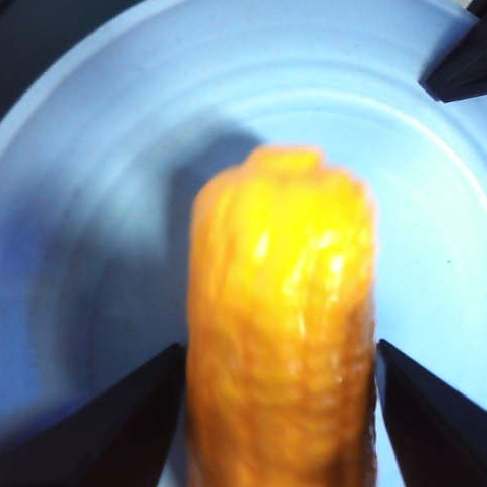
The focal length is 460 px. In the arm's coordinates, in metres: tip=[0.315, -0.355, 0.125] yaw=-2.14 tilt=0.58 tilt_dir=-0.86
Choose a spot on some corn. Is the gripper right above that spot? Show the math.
Corn: at (279, 336)
Where the gripper would land: (284, 354)
Gap right in the image ≈ -0.005 m
Gap up in the image ≈ 0.005 m
Image right, in the arm's axes = (cos(yaw), sin(yaw)) = (cos(-2.14), sin(-2.14)) = (-0.539, -0.842)
Image up, in the arm's axes = (-sin(yaw), cos(yaw)) = (0.842, -0.539)
Move = gap right × image right + gap up × image up = -0.005 × (-0.539, -0.842) + 0.005 × (0.842, -0.539) = (0.007, 0.002) m
Goal = tip + move = (0.315, -0.355) + (0.007, 0.002) = (0.322, -0.353) m
Distance to move = √(0.007² + 0.002²) = 0.007 m
Lined up (within 0.02 m)? 0.007 < 0.02, so yes
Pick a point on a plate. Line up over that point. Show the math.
Plate: at (477, 254)
Where the gripper would land: (284, 354)
Gap right in the image ≈ 0.080 m
Gap up in the image ≈ 0.035 m
Image right, in the arm's axes = (cos(yaw), sin(yaw)) = (cos(-2.14), sin(-2.14)) = (-0.539, -0.842)
Image up, in the arm's axes = (-sin(yaw), cos(yaw)) = (0.842, -0.539)
Move = gap right × image right + gap up × image up = 0.080 × (-0.539, -0.842) + 0.035 × (0.842, -0.539) = (-0.014, -0.086) m
Goal = tip + move = (0.315, -0.355) + (-0.014, -0.086) = (0.301, -0.441) m
Distance to move = √((-0.014)² + (-0.086)²) = 0.087 m
Already lined up (within 0.02 m)? 0.087 ≥ 0.02, so no
